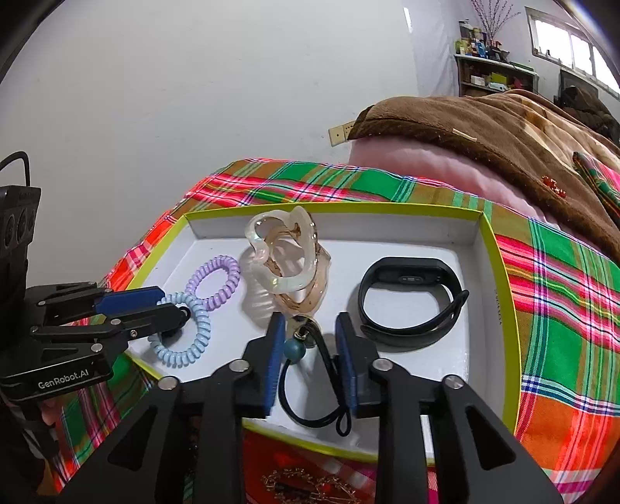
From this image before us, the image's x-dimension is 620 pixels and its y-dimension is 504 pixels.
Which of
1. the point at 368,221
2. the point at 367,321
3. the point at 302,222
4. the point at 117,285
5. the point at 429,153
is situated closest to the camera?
the point at 367,321

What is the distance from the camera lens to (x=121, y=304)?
137mm

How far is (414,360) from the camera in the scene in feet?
0.372

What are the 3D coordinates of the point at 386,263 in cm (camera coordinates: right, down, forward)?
(4.9, 0.2, 14.2)

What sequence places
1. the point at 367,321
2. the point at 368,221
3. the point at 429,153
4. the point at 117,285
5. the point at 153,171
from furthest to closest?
the point at 153,171, the point at 429,153, the point at 117,285, the point at 368,221, the point at 367,321

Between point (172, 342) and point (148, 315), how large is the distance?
0.043m

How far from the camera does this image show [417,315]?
13.1 centimetres

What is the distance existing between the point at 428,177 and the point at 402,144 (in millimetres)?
71

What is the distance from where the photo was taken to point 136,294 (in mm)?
147

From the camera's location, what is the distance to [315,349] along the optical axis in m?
0.133

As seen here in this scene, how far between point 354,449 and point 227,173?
1.248ft

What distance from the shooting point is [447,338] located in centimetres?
11.6

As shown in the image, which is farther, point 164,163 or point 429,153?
point 164,163

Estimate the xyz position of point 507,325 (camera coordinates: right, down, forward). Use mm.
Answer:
(101, 33, 86)

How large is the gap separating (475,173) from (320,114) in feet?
2.892

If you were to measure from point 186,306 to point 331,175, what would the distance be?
20.3cm

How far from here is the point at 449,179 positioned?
272 millimetres

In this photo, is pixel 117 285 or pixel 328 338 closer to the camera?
pixel 328 338

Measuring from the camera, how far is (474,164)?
0.248 m

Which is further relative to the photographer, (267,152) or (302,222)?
(267,152)

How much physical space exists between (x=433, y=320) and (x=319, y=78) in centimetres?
108.2

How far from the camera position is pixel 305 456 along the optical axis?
93 mm

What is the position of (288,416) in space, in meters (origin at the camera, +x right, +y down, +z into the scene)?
(-0.010, 0.084, 0.109)
